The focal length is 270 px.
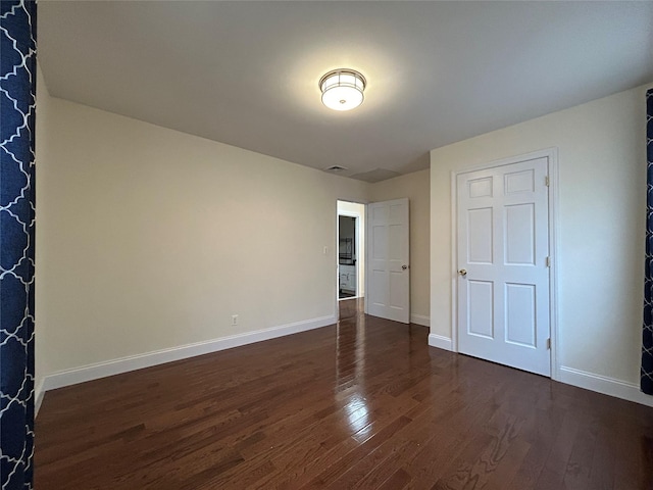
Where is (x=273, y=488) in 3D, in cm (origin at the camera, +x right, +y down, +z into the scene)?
(-27, 124, 138)

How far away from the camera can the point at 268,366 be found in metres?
2.85

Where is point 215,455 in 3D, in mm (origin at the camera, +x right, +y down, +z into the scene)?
(-656, 1249, 1606)

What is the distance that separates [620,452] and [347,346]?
2382mm

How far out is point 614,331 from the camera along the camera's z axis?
226cm

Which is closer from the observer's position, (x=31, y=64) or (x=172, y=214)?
(x=31, y=64)

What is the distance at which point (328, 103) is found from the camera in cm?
212

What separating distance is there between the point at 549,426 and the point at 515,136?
102 inches

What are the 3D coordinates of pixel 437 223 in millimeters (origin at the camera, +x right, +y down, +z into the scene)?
(1411, -280, 3455)

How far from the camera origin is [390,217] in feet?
15.9

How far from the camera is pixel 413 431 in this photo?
71.7 inches

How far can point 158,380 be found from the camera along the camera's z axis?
2.54 m

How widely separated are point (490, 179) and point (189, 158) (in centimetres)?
341

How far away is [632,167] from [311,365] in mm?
3332

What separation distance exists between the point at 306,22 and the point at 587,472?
2975 millimetres

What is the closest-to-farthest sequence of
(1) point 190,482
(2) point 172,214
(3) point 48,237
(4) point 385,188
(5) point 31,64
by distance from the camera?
(5) point 31,64, (1) point 190,482, (3) point 48,237, (2) point 172,214, (4) point 385,188

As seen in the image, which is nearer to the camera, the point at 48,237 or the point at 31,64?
the point at 31,64

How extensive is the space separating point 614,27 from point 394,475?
112 inches

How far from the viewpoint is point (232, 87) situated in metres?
2.19

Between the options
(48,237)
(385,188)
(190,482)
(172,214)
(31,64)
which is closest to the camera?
(31,64)

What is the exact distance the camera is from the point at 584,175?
7.99 ft

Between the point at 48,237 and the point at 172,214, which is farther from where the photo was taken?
the point at 172,214

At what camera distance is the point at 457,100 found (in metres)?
2.35
